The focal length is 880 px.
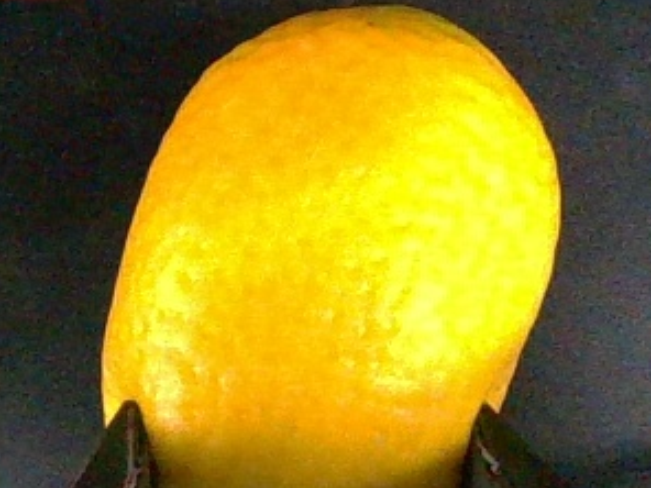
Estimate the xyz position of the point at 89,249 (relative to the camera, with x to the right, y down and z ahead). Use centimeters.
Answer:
(-4.1, 0.1, 14.9)

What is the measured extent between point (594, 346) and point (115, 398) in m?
0.076

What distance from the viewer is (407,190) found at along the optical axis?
8.7 cm

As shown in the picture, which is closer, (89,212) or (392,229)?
(392,229)

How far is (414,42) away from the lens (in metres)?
0.097

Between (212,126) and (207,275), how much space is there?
0.056 feet

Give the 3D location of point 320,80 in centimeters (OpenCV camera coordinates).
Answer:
(-0.1, -1.7, 9.2)

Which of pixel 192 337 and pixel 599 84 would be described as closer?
pixel 192 337

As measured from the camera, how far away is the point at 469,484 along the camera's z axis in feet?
0.306

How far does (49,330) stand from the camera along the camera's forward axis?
0.490ft

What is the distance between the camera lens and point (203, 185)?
0.091m

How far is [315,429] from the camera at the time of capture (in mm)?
85

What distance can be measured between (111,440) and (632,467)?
0.084 metres

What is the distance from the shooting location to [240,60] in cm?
9.9

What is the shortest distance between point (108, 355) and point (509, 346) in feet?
0.143

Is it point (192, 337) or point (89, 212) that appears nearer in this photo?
point (192, 337)

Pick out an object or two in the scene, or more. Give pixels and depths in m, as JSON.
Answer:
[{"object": "lemon", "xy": [324, 317], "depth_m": 0.085}]

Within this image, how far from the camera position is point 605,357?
13.7 cm
